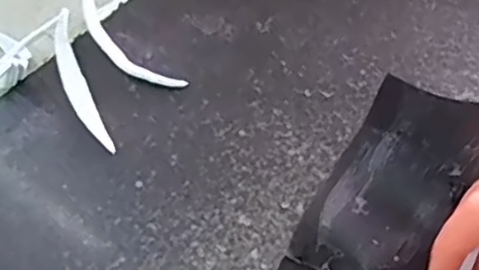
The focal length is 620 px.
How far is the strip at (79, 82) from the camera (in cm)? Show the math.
Opposite edges: (62, 9), (112, 154)
Actual span ≈ 8.2 cm
Apparent span = √((112 - 62)² + (154 - 9)²) = 153 px
Depth = focal length · actual span / apparent span = 620 · 8.2 / 153 = 33.2 cm
